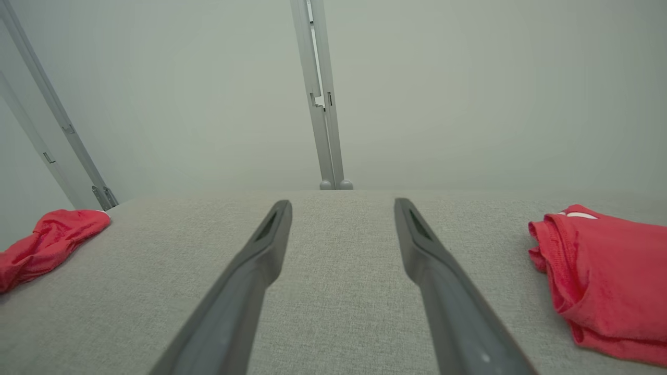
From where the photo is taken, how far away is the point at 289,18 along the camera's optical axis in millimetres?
629

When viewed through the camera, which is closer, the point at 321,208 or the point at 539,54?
the point at 321,208

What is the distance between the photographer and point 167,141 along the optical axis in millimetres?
900

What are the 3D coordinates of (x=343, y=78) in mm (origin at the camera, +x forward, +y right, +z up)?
(664, 24, 278)

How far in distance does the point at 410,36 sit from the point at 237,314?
26.40 inches

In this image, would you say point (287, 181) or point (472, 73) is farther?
point (287, 181)

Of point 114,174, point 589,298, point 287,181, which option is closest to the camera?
point 589,298

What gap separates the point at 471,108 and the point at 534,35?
18.4 centimetres

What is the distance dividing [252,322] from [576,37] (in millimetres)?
766

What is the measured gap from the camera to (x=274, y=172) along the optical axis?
0.850 meters

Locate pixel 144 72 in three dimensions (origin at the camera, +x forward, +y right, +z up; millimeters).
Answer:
(793, -605, 362)

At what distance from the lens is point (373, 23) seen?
0.590m

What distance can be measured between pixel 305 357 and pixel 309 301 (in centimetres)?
5.3

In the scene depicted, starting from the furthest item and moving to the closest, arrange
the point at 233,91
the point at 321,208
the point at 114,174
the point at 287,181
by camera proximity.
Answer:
1. the point at 114,174
2. the point at 287,181
3. the point at 233,91
4. the point at 321,208

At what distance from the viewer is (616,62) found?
1.666ft

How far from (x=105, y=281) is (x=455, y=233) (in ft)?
1.521

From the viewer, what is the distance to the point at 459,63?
0.583 m

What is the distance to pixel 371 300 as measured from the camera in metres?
0.252

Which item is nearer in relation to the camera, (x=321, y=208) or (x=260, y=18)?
(x=321, y=208)

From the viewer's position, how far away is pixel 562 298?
8.15 inches

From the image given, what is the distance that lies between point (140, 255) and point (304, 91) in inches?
21.00

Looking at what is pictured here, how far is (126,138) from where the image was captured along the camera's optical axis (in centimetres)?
93.9

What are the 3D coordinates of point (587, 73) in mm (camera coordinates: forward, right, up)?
(531, 545, 244)
